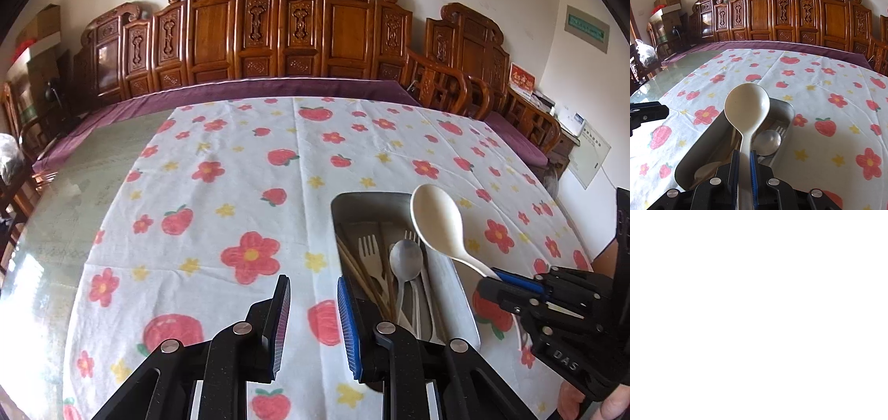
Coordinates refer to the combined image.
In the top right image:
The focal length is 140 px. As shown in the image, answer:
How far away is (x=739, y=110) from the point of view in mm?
164

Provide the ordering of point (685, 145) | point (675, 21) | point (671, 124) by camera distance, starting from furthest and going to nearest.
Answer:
1. point (675, 21)
2. point (671, 124)
3. point (685, 145)

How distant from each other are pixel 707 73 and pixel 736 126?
42.7 centimetres

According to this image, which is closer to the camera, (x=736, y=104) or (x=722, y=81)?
(x=736, y=104)

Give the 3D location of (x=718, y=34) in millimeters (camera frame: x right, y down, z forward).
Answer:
(-445, -843, 1437)

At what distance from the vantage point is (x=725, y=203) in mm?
58

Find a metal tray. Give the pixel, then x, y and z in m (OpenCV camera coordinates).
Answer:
(709, 133), at (-0.083, 0.047, 0.219)

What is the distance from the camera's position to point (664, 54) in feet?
4.373

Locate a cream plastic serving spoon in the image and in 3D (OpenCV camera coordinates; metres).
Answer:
(747,108), at (-0.013, 0.004, 0.163)

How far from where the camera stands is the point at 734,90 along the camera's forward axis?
17.3 cm

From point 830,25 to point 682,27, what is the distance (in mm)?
1747

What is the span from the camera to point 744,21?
1.248 m

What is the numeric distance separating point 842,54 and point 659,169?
123.3 cm

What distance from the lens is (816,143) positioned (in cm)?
23.5

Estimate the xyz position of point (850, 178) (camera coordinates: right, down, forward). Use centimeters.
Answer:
(16.0, 11.5, 17.3)

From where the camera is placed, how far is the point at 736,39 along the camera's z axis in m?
1.381

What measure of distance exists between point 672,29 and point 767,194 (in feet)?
6.720

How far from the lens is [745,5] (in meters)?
1.155

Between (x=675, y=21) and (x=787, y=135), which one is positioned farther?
(x=675, y=21)
